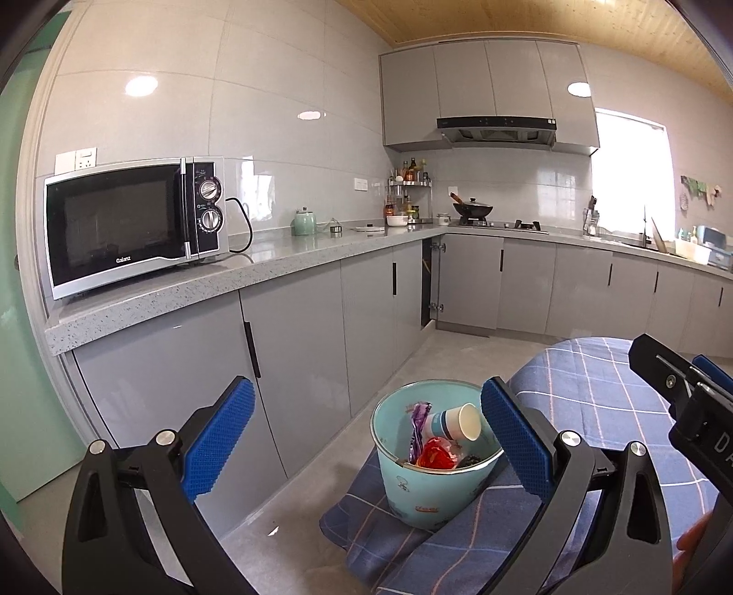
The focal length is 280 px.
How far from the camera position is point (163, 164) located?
451mm

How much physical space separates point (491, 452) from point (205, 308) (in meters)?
0.599

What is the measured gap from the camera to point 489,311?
1.877 m

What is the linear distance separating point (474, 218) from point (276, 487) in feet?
6.723

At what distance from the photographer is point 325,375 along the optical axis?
0.907 meters

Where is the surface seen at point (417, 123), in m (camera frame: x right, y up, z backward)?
(0.404, 1.424, -1.929)

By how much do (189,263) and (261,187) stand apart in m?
0.759

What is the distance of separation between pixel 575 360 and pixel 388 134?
2.230 meters

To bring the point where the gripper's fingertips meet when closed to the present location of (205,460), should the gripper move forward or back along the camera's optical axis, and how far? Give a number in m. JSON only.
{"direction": "back", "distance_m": 0.064}

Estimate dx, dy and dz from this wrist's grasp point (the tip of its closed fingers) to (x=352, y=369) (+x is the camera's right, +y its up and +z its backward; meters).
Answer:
(-0.056, -0.226, -0.926)

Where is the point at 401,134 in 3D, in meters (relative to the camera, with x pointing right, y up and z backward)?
(0.284, 1.369, -2.026)

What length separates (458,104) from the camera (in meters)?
1.716

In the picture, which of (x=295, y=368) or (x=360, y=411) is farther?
(x=360, y=411)

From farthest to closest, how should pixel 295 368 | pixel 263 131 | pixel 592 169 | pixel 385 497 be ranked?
pixel 592 169 → pixel 263 131 → pixel 295 368 → pixel 385 497

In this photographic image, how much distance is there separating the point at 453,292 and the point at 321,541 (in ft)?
5.716

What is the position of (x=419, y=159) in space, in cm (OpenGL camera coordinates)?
(48.1, 128.6, -231.5)

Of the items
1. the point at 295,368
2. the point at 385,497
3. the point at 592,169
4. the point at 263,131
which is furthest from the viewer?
the point at 592,169

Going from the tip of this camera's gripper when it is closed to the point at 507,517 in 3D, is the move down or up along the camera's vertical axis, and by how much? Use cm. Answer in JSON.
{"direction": "down", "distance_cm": 22.9}

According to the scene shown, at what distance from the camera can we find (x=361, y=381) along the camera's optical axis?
1143 millimetres

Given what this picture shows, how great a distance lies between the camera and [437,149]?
2214mm

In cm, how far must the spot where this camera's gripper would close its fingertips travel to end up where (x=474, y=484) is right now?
32.0

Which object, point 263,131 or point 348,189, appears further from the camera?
point 348,189

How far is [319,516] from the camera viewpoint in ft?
2.269

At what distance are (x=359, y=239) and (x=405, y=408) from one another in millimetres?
661

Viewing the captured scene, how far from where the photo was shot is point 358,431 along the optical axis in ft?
3.569

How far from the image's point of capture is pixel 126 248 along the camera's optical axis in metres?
0.422

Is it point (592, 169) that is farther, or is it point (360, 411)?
point (592, 169)
